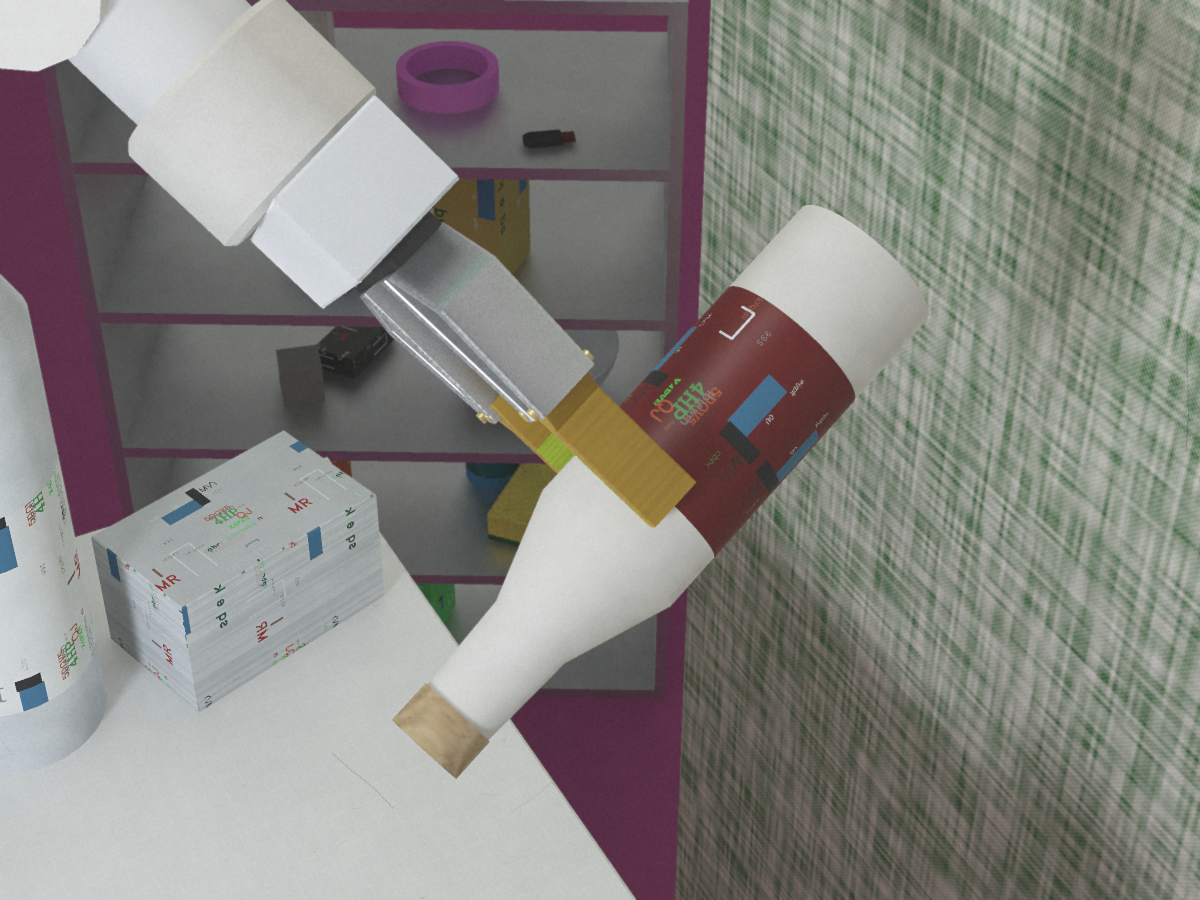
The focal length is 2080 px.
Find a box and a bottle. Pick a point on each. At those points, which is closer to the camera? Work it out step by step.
Box: at (240, 568), depth ≈ 101.3 cm
Bottle: at (718, 432), depth ≈ 70.3 cm
Comparison: 70.3 < 101.3
Closer to the camera: bottle
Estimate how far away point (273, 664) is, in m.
1.059
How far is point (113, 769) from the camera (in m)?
1.005
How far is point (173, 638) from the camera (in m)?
1.014
